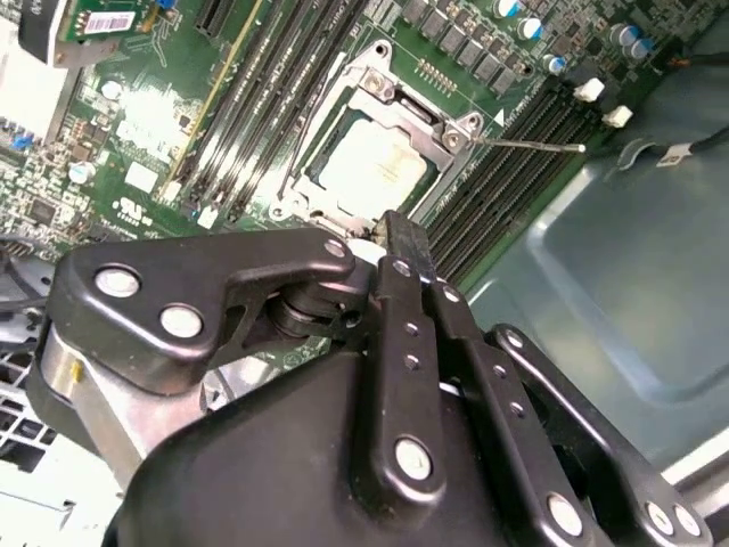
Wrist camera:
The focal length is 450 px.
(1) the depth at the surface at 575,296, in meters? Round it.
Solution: 0.20
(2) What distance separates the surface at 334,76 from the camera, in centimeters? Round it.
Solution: 21
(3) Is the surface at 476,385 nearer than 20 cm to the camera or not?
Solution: yes
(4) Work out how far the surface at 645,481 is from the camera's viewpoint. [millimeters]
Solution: 89
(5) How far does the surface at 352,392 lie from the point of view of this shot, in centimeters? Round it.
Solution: 8
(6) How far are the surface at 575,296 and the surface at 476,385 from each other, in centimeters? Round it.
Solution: 13
